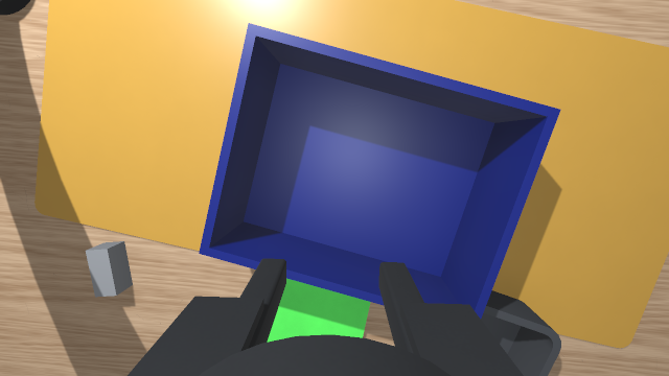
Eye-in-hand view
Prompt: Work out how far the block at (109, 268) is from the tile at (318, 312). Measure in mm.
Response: 231 mm.

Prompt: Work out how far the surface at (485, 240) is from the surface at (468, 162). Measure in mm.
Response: 89 mm.

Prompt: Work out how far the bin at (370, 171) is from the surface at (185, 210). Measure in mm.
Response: 208 mm.

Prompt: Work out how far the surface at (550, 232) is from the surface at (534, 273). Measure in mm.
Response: 47 mm.

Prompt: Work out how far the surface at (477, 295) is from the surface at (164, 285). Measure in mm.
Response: 334 mm.

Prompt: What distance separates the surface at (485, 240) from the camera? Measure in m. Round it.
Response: 0.27 m.

